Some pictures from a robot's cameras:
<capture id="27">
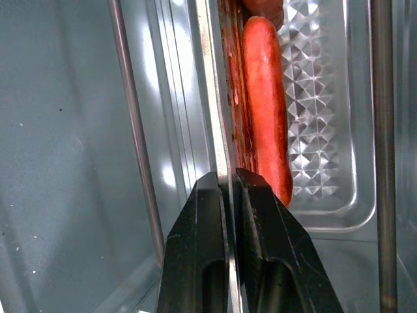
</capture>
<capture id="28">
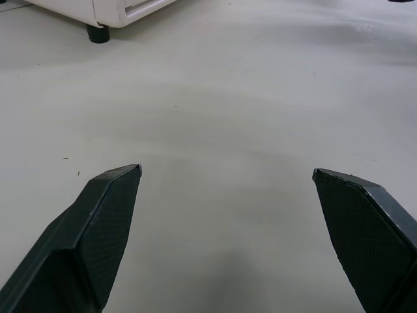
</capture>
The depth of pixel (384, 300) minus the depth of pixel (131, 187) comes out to -0.029 metres.
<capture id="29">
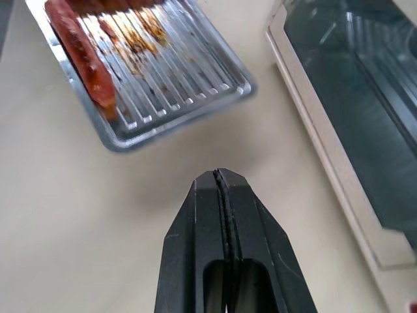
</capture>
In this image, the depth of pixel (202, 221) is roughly 0.066 metres.
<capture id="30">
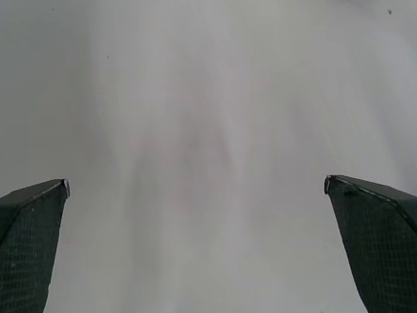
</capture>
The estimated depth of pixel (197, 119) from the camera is 0.181 metres.
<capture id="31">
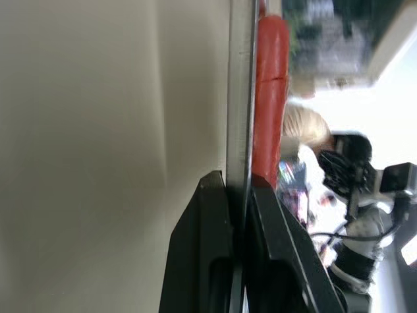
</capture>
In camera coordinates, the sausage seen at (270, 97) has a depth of 0.089 metres.
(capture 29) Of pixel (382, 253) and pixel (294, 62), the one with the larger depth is pixel (294, 62).
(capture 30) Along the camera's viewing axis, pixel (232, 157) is 0.176 metres out.
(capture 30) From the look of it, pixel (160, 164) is 0.164 metres from the camera.
